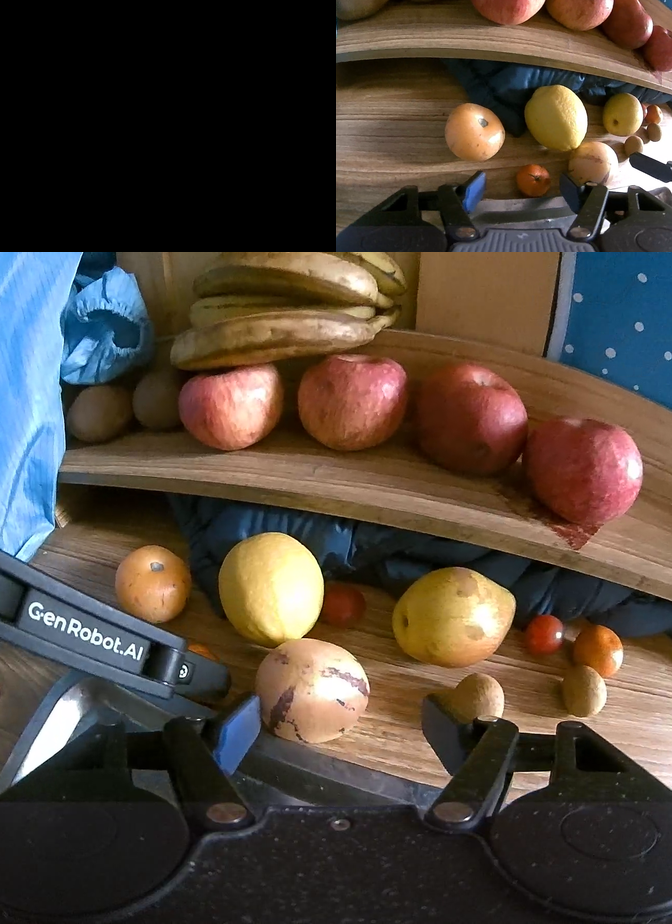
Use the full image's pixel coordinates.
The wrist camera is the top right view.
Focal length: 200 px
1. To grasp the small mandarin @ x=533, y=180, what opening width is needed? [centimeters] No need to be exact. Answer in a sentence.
The span of the small mandarin @ x=533, y=180 from edge to edge is 3 centimeters.
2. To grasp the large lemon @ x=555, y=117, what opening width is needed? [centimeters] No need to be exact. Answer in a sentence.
The span of the large lemon @ x=555, y=117 from edge to edge is 6 centimeters.
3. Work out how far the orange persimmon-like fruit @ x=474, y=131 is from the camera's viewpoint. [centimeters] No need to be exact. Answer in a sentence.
Looking through the camera, the orange persimmon-like fruit @ x=474, y=131 is about 14 centimeters away.
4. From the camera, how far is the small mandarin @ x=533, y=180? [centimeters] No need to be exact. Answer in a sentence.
The depth of the small mandarin @ x=533, y=180 is 16 centimeters.
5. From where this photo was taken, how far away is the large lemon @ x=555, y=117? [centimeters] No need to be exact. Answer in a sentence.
Along the camera's viewing axis, the large lemon @ x=555, y=117 is 16 centimeters out.
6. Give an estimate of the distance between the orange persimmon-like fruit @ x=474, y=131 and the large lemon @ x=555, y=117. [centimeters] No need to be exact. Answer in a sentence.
distance from the orange persimmon-like fruit @ x=474, y=131 to the large lemon @ x=555, y=117 is roughly 7 centimeters
